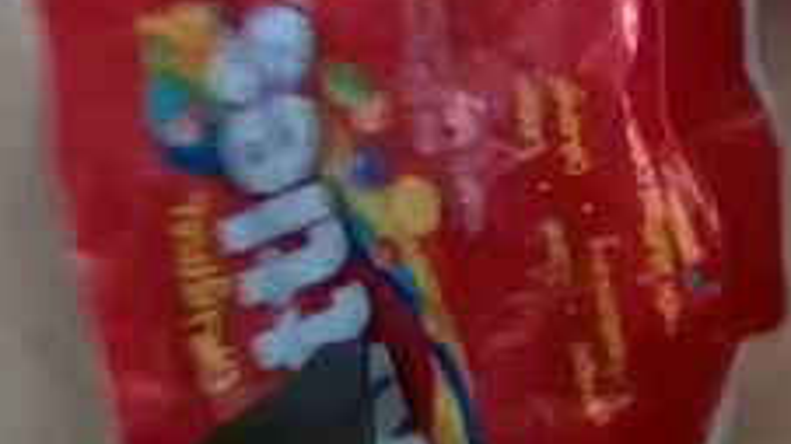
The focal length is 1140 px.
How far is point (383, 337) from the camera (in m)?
0.105
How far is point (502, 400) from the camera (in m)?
0.105
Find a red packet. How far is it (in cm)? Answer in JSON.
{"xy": [421, 134], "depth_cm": 10.5}
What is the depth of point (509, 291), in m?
0.104
